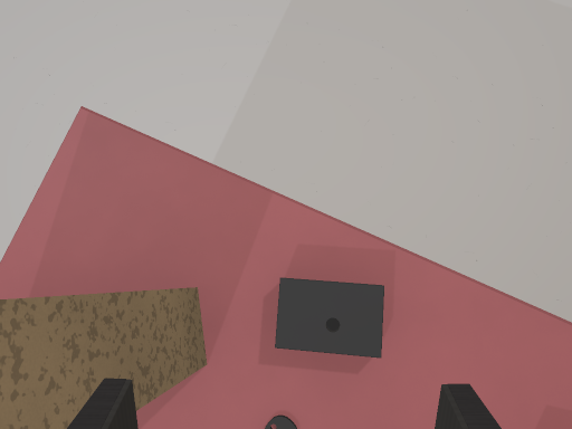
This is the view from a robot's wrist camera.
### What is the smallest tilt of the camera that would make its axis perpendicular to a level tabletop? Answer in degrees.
11

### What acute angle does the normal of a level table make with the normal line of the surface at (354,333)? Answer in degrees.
0

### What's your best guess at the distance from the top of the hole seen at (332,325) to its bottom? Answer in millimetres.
9

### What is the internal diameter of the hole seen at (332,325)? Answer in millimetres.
8

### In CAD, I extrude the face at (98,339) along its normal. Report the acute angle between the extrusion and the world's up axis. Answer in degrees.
90

